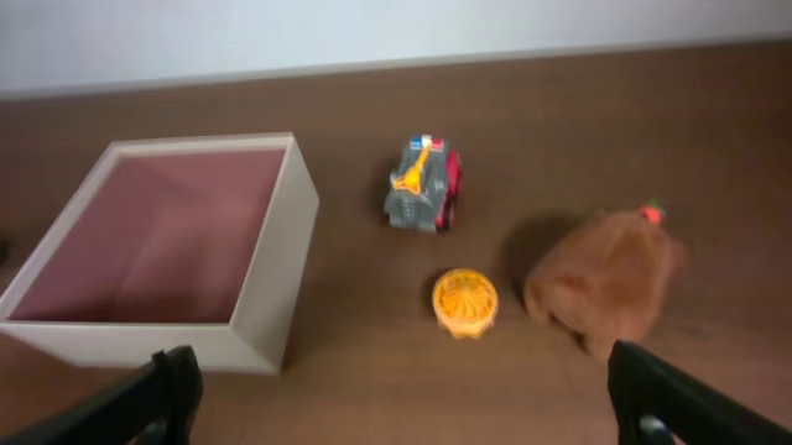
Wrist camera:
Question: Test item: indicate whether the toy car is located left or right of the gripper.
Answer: right

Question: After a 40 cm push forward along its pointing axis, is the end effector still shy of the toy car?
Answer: no

